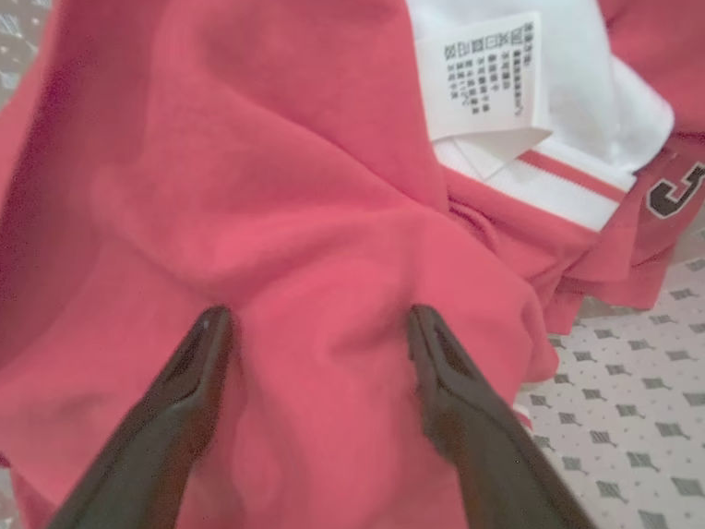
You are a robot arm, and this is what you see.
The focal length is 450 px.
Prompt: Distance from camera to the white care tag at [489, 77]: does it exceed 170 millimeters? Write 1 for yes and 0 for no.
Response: 0

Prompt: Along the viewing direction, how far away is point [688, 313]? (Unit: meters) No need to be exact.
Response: 0.16 meters

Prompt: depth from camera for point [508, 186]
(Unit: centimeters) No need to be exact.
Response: 12 centimeters

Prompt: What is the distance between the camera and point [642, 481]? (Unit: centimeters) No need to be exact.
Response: 12 centimeters

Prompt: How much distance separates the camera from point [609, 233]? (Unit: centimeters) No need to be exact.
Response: 14 centimeters

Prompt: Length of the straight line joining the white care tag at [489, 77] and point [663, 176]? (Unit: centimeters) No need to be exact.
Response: 7 centimeters

